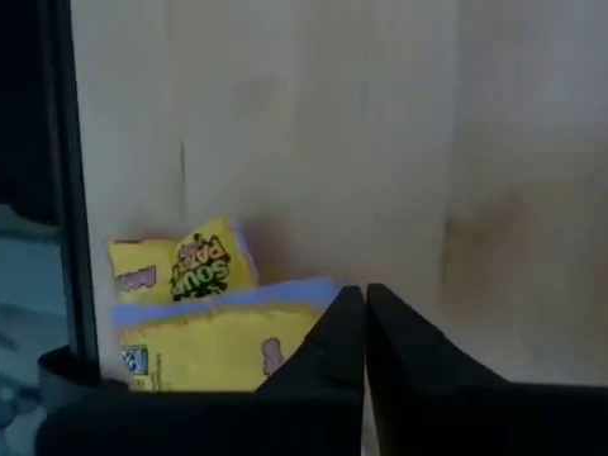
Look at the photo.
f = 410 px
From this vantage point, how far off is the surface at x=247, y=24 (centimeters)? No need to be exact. Its depth is about 13 centimeters.
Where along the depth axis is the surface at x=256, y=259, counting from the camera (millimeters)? 140 millimeters or so.
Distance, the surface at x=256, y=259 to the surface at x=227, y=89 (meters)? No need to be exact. About 0.06 meters.
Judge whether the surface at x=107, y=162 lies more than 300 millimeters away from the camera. no
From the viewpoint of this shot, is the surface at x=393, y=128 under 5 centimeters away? no
